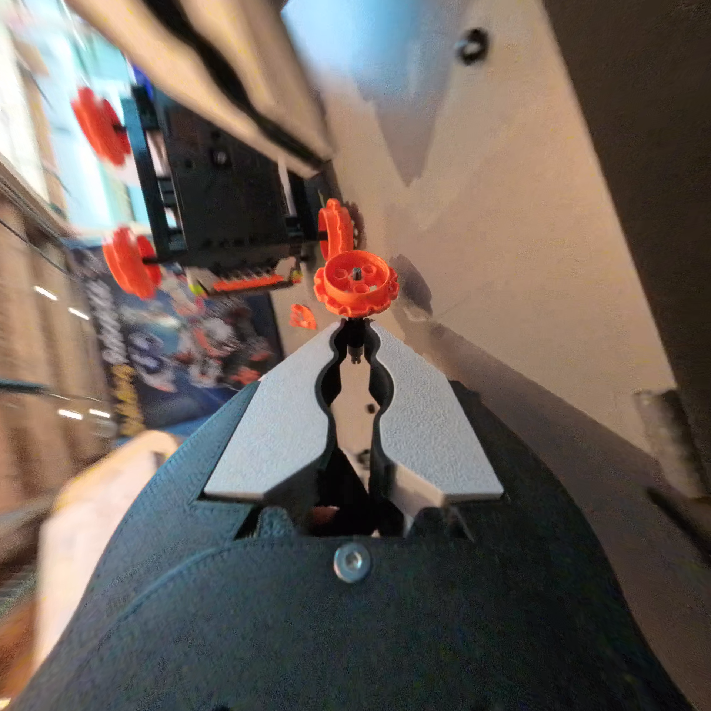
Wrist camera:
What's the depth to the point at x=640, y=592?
Around 0.09 meters.
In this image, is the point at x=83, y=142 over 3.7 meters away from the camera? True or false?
True.
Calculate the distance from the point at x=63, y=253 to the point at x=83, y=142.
Around 1.84 meters.
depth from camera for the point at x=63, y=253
Around 4.97 meters.
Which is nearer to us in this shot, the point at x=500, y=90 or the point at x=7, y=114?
The point at x=500, y=90.
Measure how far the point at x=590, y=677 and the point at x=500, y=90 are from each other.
Around 0.13 meters.
